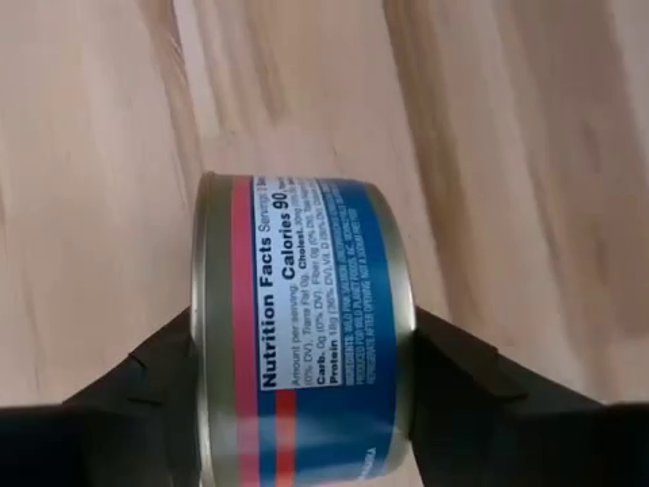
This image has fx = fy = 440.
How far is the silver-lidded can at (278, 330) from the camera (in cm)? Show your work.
Physical span ~ 4.2 cm
Edge pixels: (192, 330), (413, 330)
Apparent span = 413 - 192 = 221 px
Depth = focal length * physical span / apparent span = 440 * 4.2 / 221 = 8.4 cm
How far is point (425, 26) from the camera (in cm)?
18.3
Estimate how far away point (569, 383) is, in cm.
17.3
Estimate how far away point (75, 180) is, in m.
0.194
